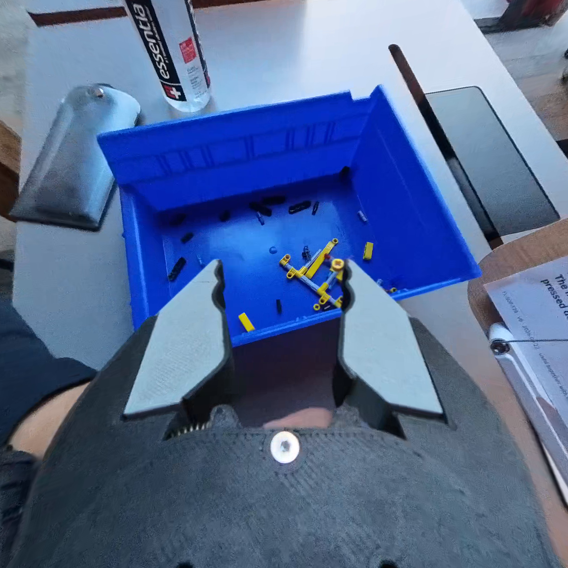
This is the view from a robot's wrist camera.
Distance of pixel (264, 193) from camera < 25cm? (yes/no)
=> no
Next: pixel (479, 371) or the blue bin at (415, 196), which is closer to the camera?
=> the blue bin at (415, 196)
Find the depth of the stand at (528, 386). (in centimetres) A rough figure will do.
=> around 19cm
ok so pixel (457, 43) and pixel (548, 509), which one is further away from the camera in this shot
=> pixel (457, 43)
depth from camera for pixel (127, 124)
(in centimetres) A rough figure will do.
=> around 33cm
